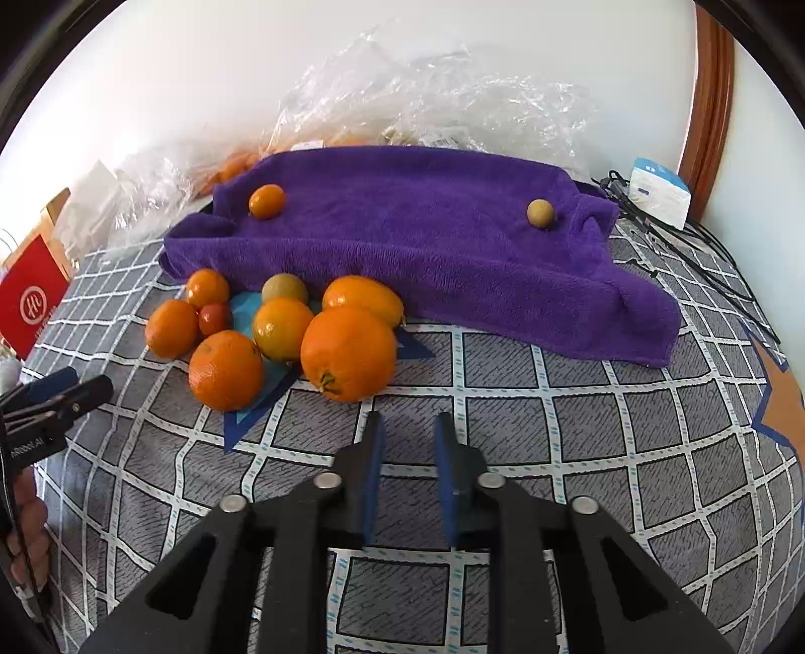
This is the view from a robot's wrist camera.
**If a robot used the biggest orange @ x=348, y=352's position as its estimate of where the tiny red fruit @ x=214, y=318 is, which way would that estimate be off in the image, left or right?
(A) left (B) right**
B

**Working rightmost-first in the camera view, which should be grasped before the other, the biggest orange @ x=348, y=352 or the tiny red fruit @ x=214, y=318?
(A) the biggest orange (B) the tiny red fruit**
A

